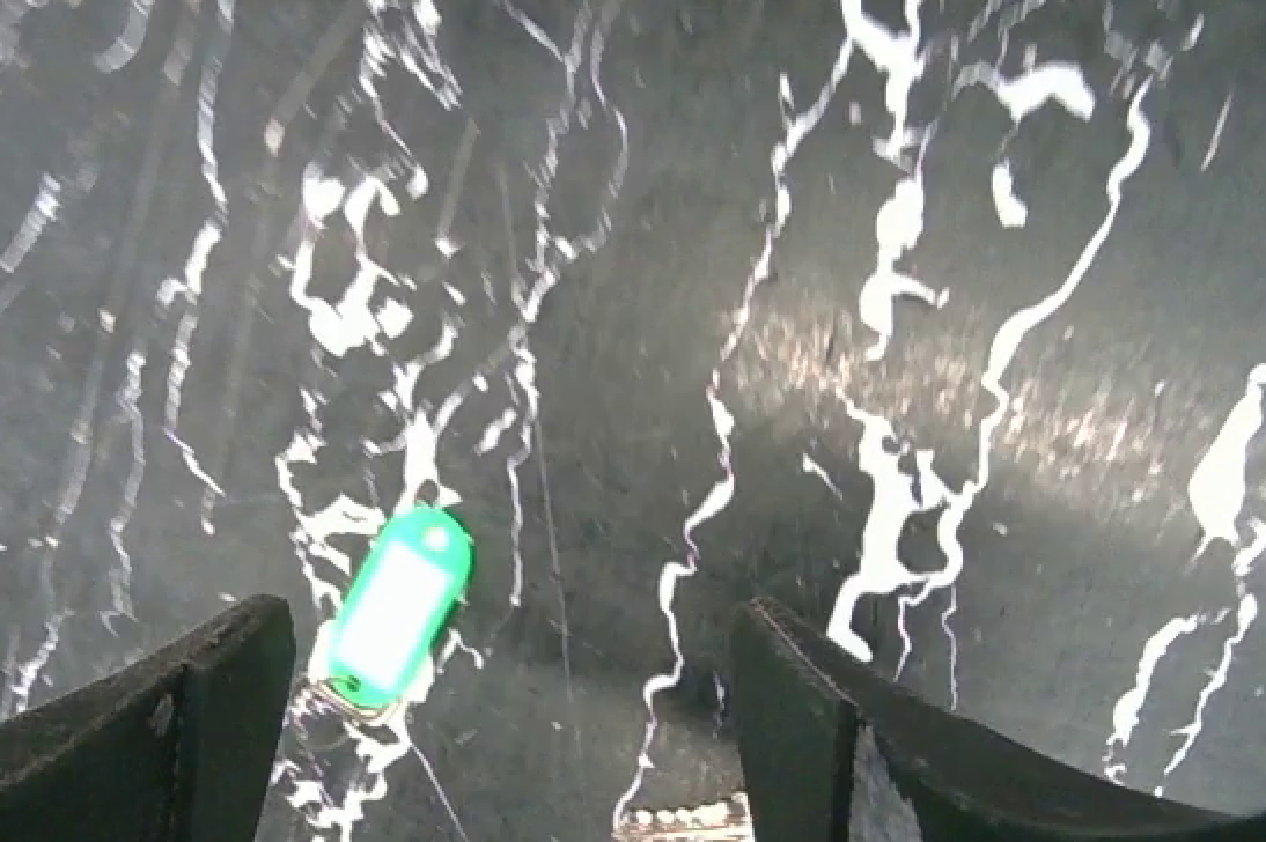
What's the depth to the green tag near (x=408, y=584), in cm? In this image, the depth of the green tag near (x=408, y=584) is roughly 22.5 centimetres.
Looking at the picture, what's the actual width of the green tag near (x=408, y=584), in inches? The estimated width of the green tag near (x=408, y=584) is 0.9 inches.
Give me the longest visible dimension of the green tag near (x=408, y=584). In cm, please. The estimate for the length of the green tag near (x=408, y=584) is 5.2 centimetres.
